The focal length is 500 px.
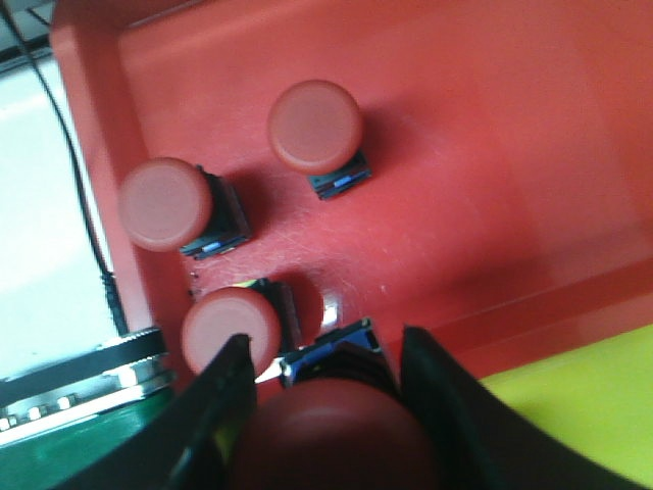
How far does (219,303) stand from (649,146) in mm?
226

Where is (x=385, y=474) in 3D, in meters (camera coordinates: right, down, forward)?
(0.010, 0.037, 0.079)

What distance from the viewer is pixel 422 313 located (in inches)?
10.27

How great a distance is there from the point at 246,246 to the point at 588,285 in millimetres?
174

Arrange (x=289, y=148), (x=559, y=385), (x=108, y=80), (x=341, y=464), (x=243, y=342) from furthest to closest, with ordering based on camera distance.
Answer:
(x=108, y=80) > (x=559, y=385) > (x=289, y=148) > (x=243, y=342) > (x=341, y=464)

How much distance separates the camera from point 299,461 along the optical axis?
8.0cm

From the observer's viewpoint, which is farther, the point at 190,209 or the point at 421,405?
the point at 190,209

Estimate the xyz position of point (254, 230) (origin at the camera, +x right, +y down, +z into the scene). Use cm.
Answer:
(-3.8, -0.2, 27.4)

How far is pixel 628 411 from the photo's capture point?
0.249 meters

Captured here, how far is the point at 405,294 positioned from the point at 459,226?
4.6cm

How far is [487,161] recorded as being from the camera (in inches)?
10.42

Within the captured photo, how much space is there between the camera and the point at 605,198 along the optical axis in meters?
0.257

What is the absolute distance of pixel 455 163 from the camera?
266 mm

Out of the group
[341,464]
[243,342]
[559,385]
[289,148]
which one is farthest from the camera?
[559,385]

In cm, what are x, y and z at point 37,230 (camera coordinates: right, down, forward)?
(-16.4, -0.2, 29.0)

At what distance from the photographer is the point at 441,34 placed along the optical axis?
0.273 meters

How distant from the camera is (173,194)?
20.1cm

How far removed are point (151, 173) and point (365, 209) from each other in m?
0.114

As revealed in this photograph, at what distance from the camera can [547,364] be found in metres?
0.253

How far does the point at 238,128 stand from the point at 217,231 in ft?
0.234

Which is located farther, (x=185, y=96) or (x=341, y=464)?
(x=185, y=96)

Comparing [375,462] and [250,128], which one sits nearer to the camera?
[375,462]

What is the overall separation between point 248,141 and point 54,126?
11.6 cm
